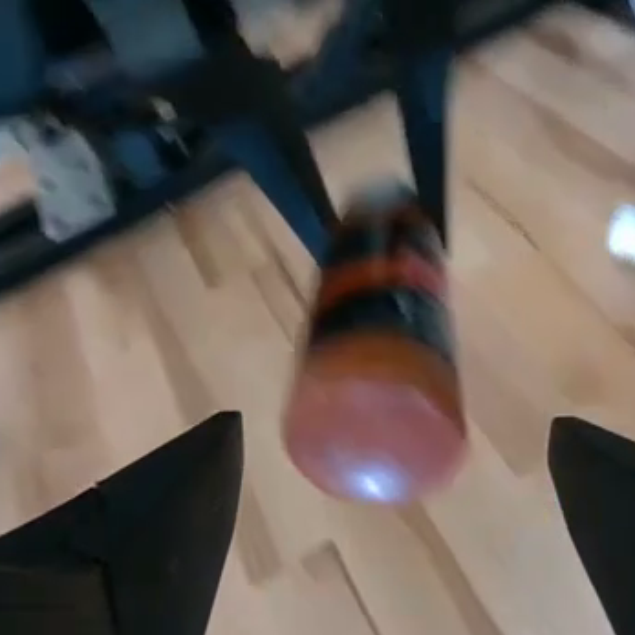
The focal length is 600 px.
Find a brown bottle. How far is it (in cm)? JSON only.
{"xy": [377, 445], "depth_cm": 9.8}
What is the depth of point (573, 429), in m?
0.098
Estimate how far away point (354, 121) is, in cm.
44.8
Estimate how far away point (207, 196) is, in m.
0.436
